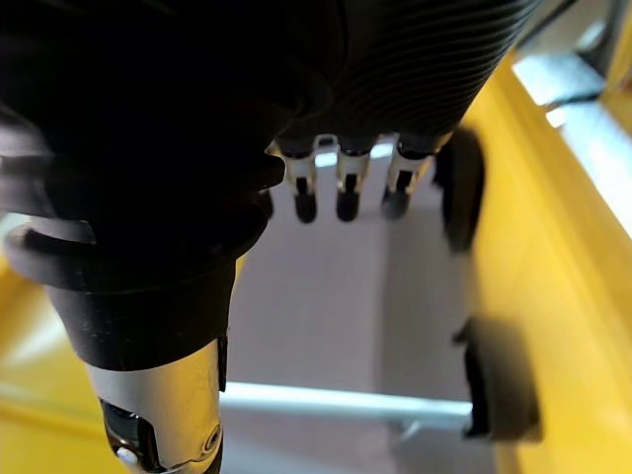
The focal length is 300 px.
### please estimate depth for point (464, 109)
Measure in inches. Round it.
Around 3 in

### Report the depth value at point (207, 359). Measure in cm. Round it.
Around 8 cm

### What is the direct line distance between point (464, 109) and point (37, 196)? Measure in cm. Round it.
Around 10 cm

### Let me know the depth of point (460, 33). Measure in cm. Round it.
Around 6 cm

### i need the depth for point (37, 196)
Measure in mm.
Around 49 mm

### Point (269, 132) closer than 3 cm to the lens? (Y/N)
N

